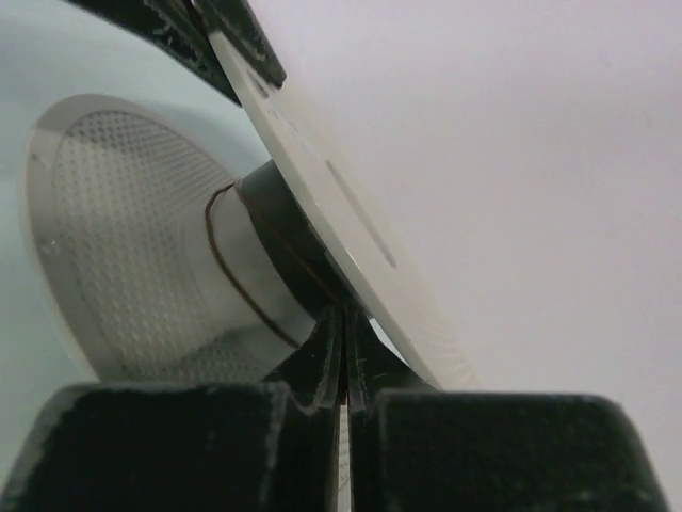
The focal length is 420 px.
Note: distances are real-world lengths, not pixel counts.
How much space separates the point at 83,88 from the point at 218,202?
125 millimetres

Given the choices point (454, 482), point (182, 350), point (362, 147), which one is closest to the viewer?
point (454, 482)

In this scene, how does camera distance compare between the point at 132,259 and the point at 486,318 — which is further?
the point at 486,318

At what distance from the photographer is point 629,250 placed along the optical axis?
0.30m

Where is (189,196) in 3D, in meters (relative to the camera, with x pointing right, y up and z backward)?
(-0.067, 0.023, -0.178)

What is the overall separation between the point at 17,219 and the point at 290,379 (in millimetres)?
158

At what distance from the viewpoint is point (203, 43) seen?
0.10 metres

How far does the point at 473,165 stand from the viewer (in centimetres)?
34.1

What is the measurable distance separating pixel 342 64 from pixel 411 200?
0.14 metres

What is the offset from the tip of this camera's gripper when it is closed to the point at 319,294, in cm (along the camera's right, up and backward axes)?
(-0.8, 0.1, -0.2)

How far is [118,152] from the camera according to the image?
0.518 ft

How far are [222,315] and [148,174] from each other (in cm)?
6.5

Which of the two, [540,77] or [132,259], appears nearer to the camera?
[132,259]

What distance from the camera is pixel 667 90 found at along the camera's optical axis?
0.905ft

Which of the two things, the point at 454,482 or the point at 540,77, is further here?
the point at 540,77

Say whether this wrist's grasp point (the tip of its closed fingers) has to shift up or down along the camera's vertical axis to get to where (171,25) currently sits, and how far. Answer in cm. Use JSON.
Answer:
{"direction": "up", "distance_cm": 6.6}

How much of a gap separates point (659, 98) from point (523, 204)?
0.357 ft

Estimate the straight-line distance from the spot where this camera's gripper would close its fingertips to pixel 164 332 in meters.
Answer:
0.06

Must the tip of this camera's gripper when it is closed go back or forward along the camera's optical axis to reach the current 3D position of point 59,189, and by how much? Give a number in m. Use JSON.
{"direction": "back", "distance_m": 0.022}

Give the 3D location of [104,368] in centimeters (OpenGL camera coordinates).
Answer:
(-6.5, -3.2, -11.2)

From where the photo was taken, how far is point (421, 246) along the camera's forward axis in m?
0.37

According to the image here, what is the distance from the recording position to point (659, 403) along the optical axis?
1.005 ft

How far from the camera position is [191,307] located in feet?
0.48

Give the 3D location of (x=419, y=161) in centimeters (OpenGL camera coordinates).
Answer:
(6.5, 7.8, -36.1)

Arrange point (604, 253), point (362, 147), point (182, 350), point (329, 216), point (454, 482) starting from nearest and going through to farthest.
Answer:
point (454, 482)
point (329, 216)
point (182, 350)
point (604, 253)
point (362, 147)

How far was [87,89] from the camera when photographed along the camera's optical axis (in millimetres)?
227

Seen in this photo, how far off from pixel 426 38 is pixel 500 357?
0.28 meters
